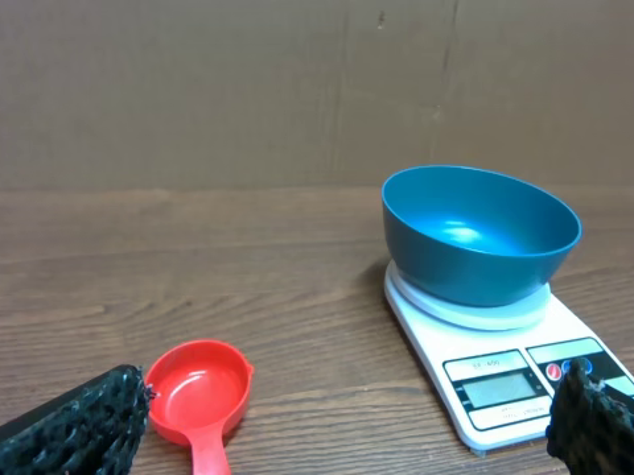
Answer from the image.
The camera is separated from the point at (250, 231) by 0.503 m.
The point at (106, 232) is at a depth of 0.486 m.
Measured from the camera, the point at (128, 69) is 0.522 m away.
